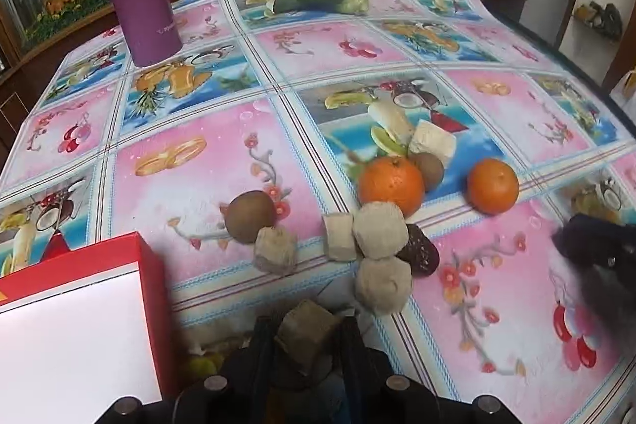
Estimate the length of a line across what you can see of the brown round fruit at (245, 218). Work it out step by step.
Actual span ≈ 2.6 cm
Opposite edges: (229, 234), (269, 197)
Span in the image = √((269 - 229)² + (234 - 197)²) = 54 px
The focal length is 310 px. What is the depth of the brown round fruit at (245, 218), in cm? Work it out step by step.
Distance = focal length × actual span / span in the image = 310 × 2.6 / 54 = 14.9 cm
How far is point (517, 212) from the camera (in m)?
0.16
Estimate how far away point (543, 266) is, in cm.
13.9
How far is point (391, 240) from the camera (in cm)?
12.4
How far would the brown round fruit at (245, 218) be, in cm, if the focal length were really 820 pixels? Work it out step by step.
Distance = focal length × actual span / span in the image = 820 × 2.6 / 54 = 39.5 cm
